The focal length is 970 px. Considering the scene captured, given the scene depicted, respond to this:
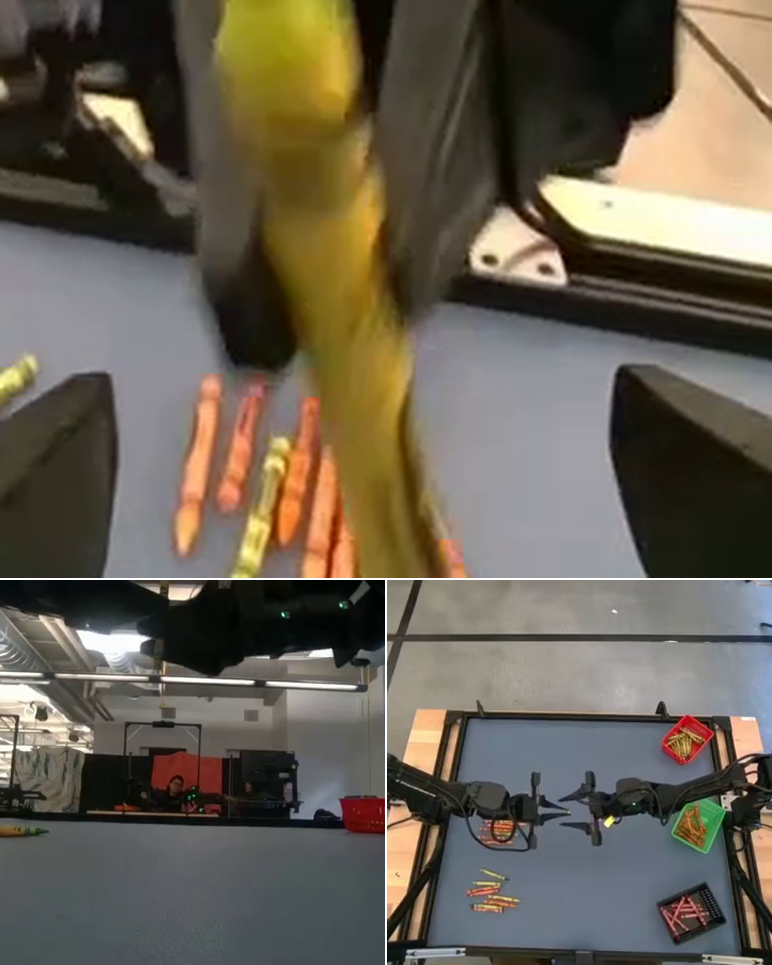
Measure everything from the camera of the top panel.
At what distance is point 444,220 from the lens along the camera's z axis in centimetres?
8.6

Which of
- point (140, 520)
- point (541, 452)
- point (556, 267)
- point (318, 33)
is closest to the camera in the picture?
point (318, 33)

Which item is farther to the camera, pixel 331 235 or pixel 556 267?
pixel 556 267

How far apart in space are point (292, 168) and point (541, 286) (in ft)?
1.475

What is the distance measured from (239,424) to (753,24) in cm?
480.0

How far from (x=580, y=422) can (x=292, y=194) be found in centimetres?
38.8

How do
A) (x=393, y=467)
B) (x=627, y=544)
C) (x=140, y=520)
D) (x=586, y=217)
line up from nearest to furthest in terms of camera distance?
(x=393, y=467)
(x=140, y=520)
(x=627, y=544)
(x=586, y=217)

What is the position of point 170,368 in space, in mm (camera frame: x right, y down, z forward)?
(-95, 35, 416)

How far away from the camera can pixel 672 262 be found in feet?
1.840

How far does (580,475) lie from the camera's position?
41.4cm

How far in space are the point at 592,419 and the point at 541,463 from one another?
4.6cm

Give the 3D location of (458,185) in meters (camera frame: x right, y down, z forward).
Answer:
(0.006, -0.009, 0.088)

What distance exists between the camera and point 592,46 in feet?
0.419

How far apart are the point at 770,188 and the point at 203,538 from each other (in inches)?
115.34

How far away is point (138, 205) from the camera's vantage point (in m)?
0.491

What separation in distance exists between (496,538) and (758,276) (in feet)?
0.894

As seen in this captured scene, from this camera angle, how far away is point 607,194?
650mm

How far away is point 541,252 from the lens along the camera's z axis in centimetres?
53.8

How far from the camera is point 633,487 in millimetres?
104

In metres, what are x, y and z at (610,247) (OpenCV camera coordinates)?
(0.124, -0.024, 0.562)

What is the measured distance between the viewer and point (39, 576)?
0.078m

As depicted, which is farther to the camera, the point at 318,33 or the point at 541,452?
the point at 541,452

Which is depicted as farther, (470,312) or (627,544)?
(470,312)
